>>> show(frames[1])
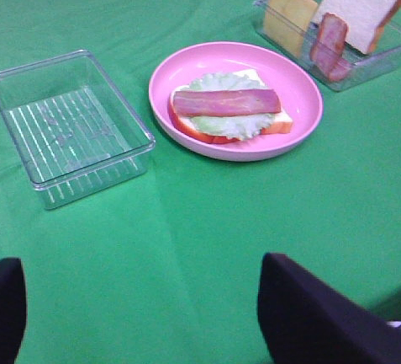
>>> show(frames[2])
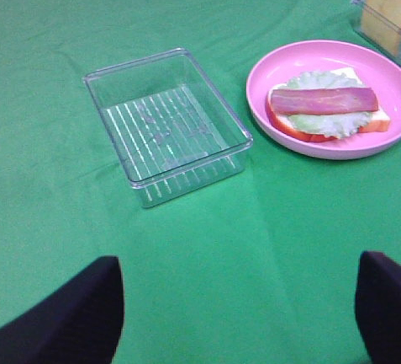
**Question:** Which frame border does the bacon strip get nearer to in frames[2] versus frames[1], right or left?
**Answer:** right

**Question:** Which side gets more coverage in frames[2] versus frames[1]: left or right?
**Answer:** left

